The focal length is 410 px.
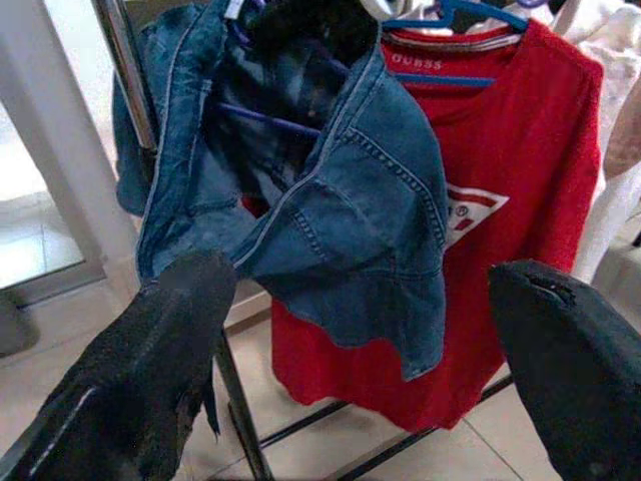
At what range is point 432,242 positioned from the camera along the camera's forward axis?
15.64 inches

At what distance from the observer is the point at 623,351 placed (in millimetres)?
65

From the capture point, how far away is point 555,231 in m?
0.43

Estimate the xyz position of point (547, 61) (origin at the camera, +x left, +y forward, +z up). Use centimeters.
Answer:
(-19.9, 36.0, 16.0)

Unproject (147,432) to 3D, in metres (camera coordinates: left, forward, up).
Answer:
(0.028, 0.065, -0.031)

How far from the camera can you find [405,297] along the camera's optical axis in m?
0.45

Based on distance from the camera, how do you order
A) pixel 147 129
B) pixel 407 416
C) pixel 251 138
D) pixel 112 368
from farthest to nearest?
pixel 407 416 → pixel 251 138 → pixel 147 129 → pixel 112 368

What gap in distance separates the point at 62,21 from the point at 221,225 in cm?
41.8

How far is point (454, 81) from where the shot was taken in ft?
1.30

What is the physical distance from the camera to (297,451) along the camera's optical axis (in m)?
0.84

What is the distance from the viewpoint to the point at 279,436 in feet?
2.83

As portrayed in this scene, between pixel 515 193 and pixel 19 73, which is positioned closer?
pixel 515 193

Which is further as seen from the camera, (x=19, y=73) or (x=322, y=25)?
(x=19, y=73)

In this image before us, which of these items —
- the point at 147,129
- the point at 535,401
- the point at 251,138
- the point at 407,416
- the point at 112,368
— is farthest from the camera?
the point at 407,416

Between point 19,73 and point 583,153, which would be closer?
point 583,153

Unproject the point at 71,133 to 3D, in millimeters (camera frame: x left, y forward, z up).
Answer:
(573, 915, 244)

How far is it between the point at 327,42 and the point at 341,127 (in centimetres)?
7.5

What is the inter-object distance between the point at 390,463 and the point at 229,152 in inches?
27.94

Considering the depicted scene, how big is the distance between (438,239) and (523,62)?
178 millimetres

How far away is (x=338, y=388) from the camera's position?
807 mm

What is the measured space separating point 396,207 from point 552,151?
0.542 feet

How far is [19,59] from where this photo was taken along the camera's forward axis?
83.4 cm

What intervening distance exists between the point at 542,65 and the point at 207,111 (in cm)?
31.4
